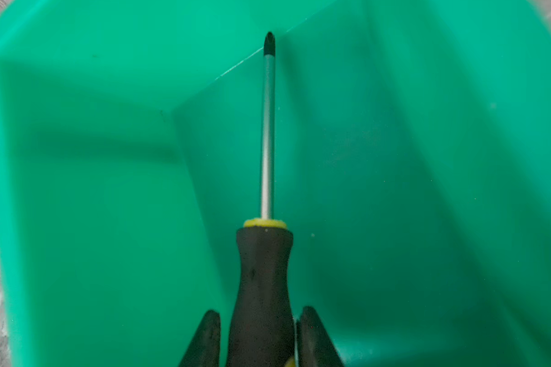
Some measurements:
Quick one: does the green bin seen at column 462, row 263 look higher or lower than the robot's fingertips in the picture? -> higher
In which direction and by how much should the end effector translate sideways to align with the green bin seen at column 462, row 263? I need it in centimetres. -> 6.8 to the right
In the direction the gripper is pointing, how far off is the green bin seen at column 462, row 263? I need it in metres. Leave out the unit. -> 0.013
